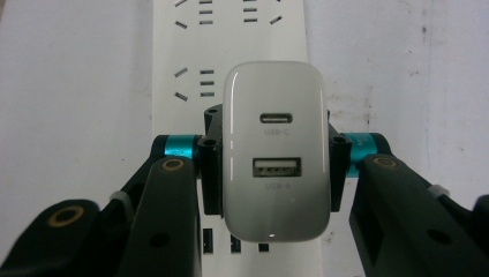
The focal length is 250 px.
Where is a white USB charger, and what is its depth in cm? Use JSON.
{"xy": [275, 151], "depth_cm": 8.0}
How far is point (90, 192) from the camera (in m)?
0.160
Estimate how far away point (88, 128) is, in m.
0.165
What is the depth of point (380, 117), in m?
0.162
